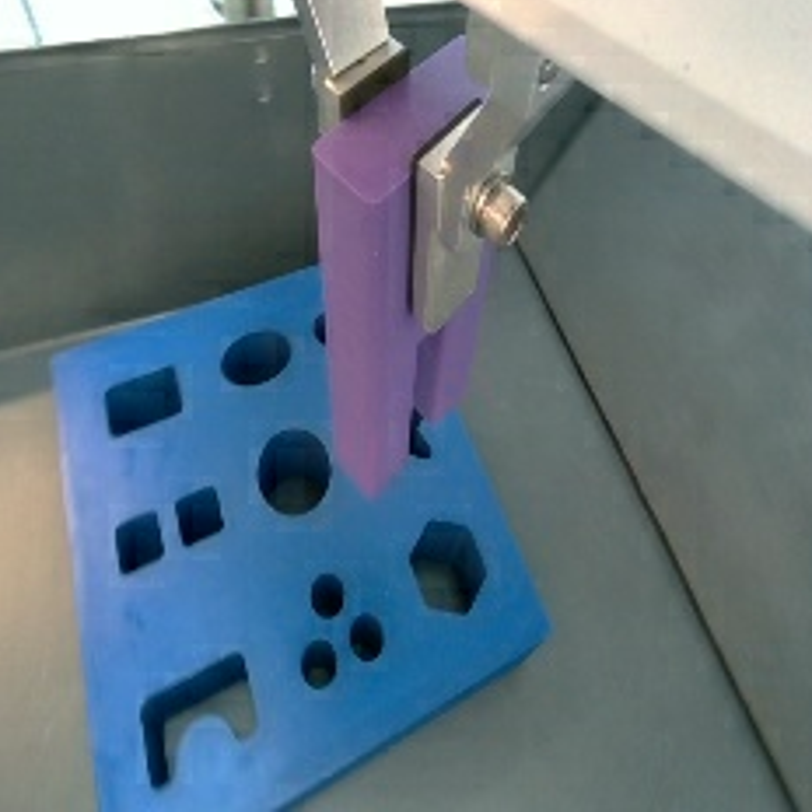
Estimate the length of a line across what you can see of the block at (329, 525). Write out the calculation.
True span ≈ 22.8 cm
Opposite edges: (79, 609), (484, 474)
Span in the image = √((484 − 79)² + (609 − 474)²) = 427 px
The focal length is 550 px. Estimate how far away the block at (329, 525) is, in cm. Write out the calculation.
Distance from the camera = focal length × true span ÷ span in the image = 550 × 22.8 ÷ 427 = 29.4 cm
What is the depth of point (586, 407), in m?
0.423
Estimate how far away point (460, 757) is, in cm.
31.0
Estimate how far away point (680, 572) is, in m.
0.367
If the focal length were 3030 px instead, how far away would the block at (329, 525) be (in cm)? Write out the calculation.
Distance from the camera = focal length × true span ÷ span in the image = 3030 × 22.8 ÷ 427 = 161.8 cm
